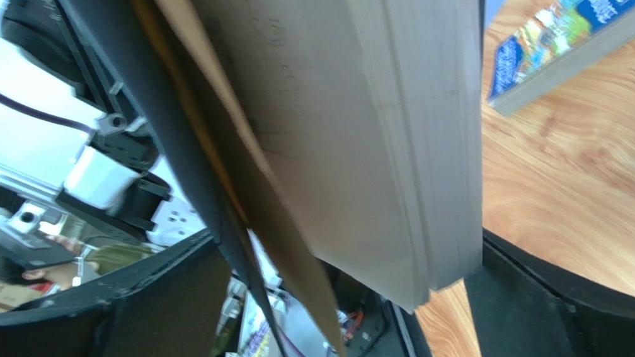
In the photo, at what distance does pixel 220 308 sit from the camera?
0.140 m

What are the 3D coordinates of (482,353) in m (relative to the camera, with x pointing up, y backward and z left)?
(-0.053, -0.119, -0.050)

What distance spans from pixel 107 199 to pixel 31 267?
1.251 ft

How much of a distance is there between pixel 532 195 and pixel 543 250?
0.073 metres

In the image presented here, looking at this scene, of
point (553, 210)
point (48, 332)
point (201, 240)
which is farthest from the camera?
point (553, 210)

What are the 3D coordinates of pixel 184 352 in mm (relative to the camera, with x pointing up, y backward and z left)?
(-47, -110, 35)

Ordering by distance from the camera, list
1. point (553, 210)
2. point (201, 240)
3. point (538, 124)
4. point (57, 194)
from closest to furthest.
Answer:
point (201, 240), point (553, 210), point (538, 124), point (57, 194)

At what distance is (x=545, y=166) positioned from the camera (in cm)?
43.0

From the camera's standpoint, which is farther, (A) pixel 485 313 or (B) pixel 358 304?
(B) pixel 358 304

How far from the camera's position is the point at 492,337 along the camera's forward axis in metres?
0.109

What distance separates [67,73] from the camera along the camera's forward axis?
308mm

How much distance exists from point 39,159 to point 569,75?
93.4cm

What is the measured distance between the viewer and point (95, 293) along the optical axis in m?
0.086

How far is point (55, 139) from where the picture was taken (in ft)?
2.721

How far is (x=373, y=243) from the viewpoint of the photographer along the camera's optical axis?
0.345ft

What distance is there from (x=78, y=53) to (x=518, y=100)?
47.9 centimetres

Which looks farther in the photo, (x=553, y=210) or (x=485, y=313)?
(x=553, y=210)

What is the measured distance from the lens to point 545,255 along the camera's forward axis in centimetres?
37.5

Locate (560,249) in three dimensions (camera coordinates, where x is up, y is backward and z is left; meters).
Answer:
(-0.066, -0.362, -0.228)

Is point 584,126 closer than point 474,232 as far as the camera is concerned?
No

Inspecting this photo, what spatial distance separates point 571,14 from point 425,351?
44.0 cm

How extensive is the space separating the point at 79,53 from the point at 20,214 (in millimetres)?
723

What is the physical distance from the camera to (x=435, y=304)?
0.489 metres
